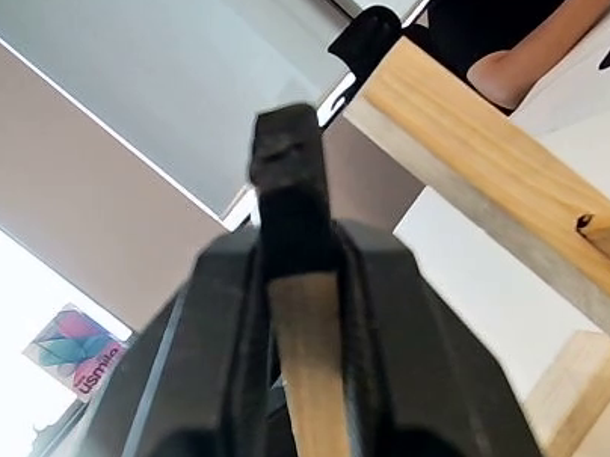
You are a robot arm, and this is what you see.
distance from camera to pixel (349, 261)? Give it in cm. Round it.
It's 8 centimeters away.
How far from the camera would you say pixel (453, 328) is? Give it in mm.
Depth: 70 millimeters.
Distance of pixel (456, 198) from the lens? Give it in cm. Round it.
The camera is 17 centimeters from pixel (456, 198).
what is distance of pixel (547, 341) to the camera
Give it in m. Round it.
About 0.36 meters from the camera.
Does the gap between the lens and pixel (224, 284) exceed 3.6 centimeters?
Yes
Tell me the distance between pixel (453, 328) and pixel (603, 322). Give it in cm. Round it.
approx 13 centimeters
